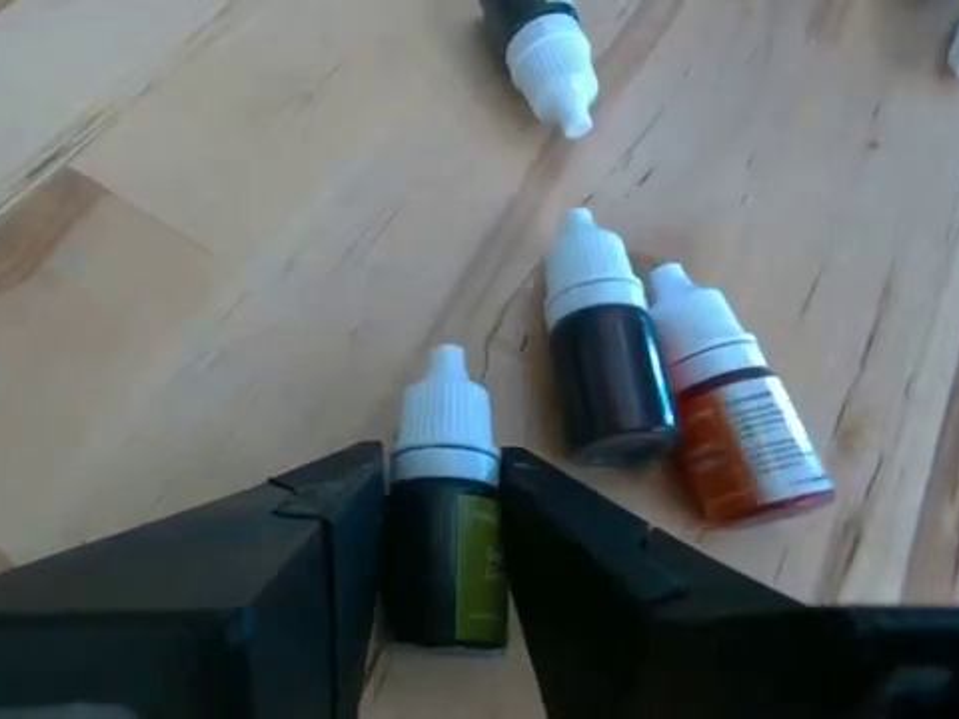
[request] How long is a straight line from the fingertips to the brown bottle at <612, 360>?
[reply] I'd put it at 0.03 metres.
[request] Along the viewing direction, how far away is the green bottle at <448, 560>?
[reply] It's about 0.09 metres away.
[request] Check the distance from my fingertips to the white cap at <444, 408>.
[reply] The fingertips are 0.02 metres from the white cap at <444, 408>.
